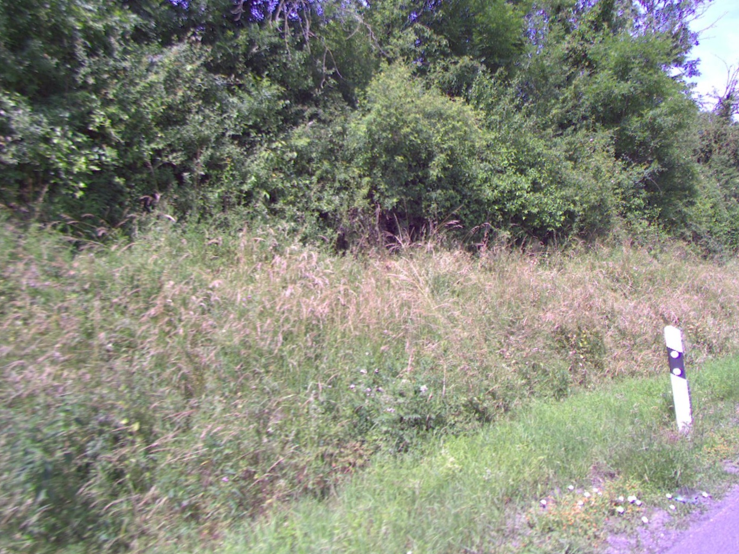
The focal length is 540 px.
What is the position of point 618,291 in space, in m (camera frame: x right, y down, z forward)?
(5.19, 0.28, 11.09)

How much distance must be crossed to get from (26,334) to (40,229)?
1.92 meters

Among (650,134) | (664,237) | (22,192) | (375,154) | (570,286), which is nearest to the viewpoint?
(22,192)

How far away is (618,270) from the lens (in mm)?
11322

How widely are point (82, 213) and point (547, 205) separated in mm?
8523

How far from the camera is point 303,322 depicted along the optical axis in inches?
204

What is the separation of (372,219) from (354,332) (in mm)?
3211

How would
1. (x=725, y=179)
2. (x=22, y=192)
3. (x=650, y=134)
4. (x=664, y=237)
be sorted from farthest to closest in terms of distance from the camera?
(x=725, y=179) > (x=650, y=134) > (x=664, y=237) > (x=22, y=192)

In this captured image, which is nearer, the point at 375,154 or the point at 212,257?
the point at 212,257

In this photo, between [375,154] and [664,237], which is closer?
[375,154]

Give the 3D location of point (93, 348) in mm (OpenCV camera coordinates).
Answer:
(-1866, 468, 3697)

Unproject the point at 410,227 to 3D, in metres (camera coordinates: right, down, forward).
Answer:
(0.75, -0.87, 9.80)

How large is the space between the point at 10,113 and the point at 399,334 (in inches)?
167

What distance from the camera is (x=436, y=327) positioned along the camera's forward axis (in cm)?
608

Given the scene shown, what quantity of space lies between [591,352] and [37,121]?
7.35 metres

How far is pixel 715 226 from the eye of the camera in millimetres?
18281

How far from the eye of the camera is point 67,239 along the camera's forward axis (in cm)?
581

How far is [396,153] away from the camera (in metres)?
8.39

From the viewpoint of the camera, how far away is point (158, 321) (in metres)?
4.70

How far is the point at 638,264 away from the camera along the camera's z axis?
1185cm

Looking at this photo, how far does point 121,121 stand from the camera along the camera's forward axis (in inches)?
240

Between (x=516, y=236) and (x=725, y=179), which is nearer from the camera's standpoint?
(x=516, y=236)

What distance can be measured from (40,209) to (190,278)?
1821 mm
